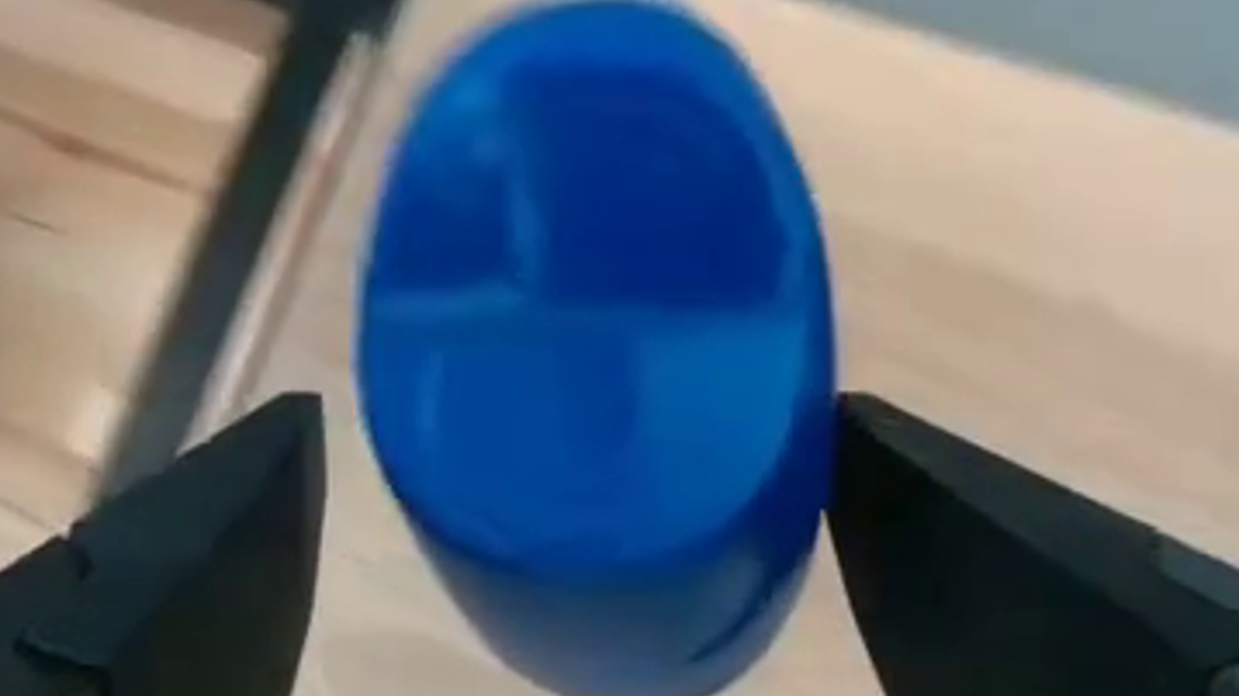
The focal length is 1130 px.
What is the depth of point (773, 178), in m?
0.093
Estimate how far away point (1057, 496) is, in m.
0.082
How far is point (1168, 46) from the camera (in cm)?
101.9
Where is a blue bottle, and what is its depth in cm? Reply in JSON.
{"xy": [593, 309], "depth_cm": 9.0}
